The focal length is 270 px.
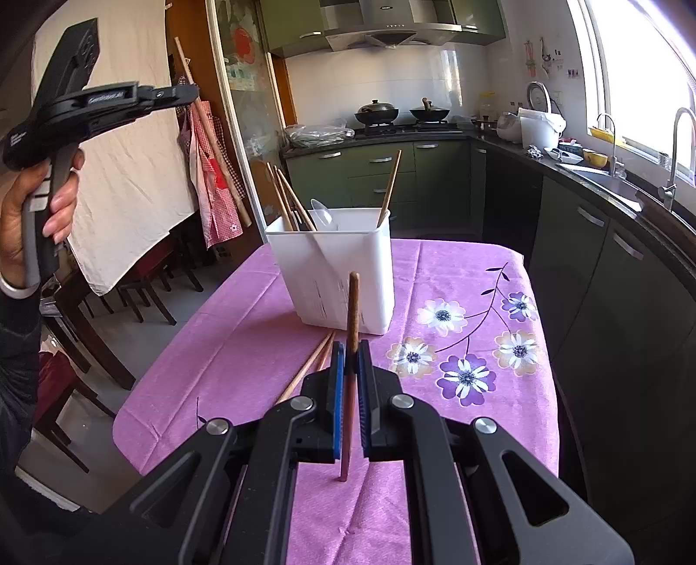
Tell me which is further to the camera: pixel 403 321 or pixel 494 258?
pixel 494 258

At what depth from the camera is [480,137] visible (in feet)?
4.342

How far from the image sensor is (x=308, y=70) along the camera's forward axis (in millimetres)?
1674

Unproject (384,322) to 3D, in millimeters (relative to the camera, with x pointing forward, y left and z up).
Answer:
(343, -50, -46)

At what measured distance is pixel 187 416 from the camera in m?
0.288

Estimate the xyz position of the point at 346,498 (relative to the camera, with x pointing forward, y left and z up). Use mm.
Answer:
(196, 0, -201)

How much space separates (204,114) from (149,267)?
3.565 ft

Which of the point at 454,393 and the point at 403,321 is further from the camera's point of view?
the point at 403,321

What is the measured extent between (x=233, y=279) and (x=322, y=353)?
0.309 meters

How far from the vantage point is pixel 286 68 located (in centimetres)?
165.6

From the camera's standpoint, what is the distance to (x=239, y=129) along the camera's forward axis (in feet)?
3.753

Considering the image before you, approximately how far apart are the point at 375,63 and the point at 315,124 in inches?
29.61

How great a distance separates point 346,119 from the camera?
191.8cm

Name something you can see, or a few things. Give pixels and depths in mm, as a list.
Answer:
- white spoon (324, 215): 315 mm

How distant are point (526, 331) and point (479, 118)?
2112mm

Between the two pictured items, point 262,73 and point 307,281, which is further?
point 262,73

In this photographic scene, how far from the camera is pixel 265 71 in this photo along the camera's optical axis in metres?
1.361

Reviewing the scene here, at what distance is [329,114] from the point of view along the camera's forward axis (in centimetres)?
189.9
